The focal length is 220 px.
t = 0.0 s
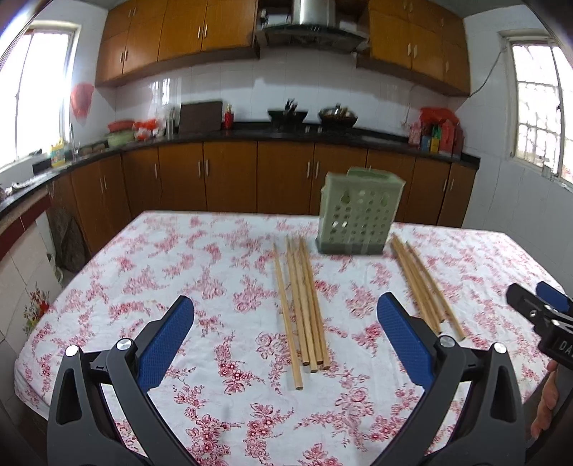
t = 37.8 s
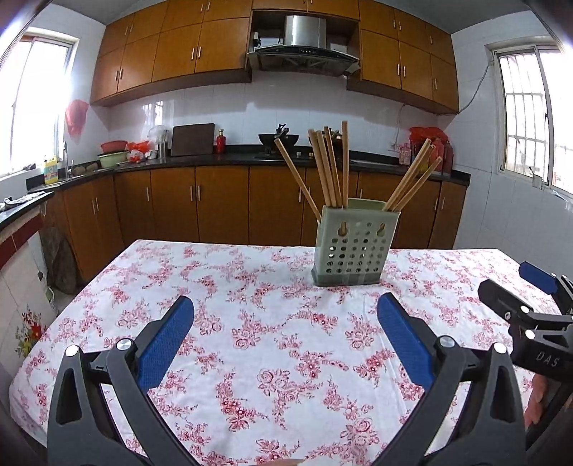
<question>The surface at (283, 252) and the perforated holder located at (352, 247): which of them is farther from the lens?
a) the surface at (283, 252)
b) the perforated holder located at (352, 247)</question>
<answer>a)</answer>
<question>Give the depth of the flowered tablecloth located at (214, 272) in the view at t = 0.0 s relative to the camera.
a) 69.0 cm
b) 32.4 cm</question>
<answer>b)</answer>
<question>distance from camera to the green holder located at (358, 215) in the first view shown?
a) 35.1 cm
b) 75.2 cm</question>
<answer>a)</answer>
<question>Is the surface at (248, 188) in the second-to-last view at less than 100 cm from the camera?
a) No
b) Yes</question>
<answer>a)</answer>
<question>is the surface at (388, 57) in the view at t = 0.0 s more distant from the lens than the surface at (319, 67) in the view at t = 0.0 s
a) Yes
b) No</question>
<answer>b)</answer>
